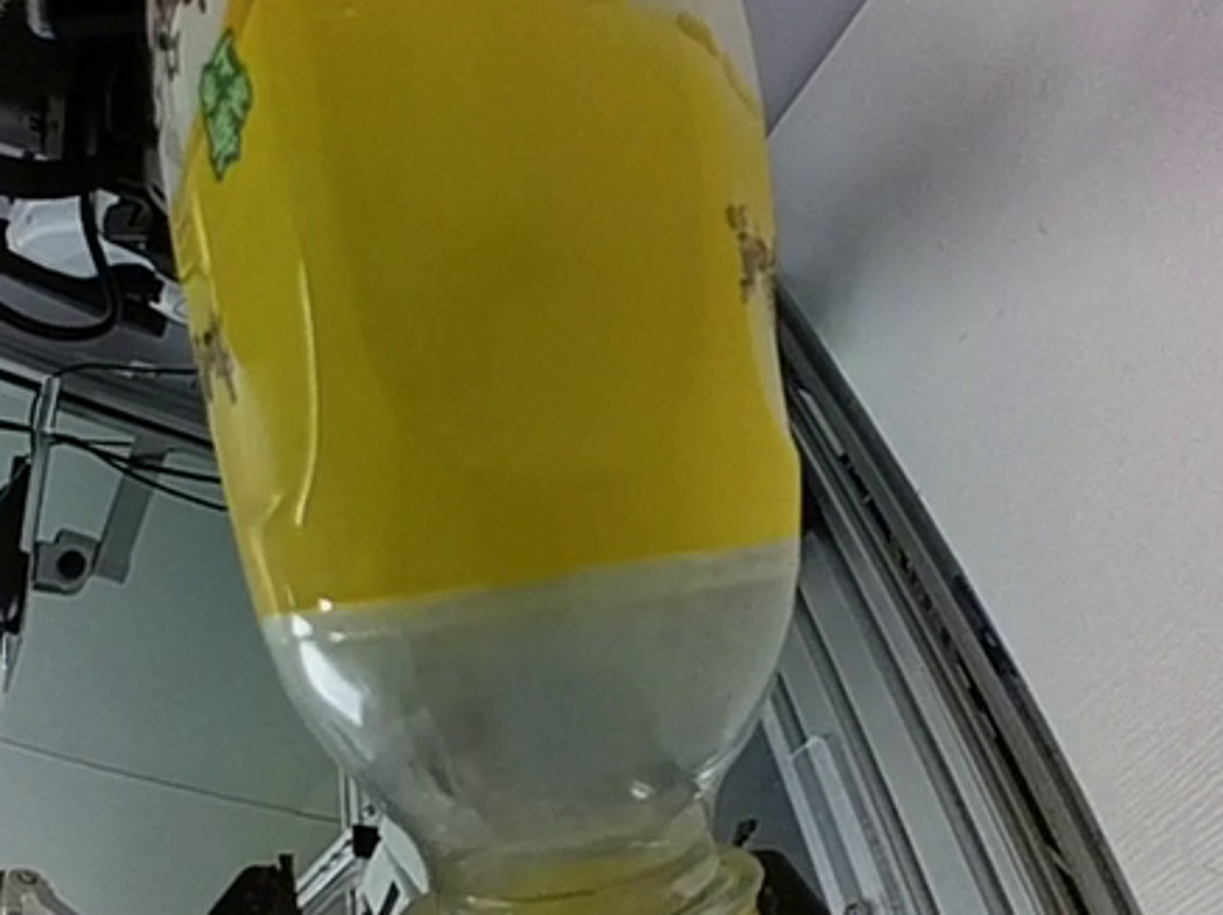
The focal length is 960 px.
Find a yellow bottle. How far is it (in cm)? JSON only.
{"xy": [465, 166], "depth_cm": 5.9}
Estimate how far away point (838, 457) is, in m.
0.46
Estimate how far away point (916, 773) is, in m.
0.35
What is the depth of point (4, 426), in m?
0.73
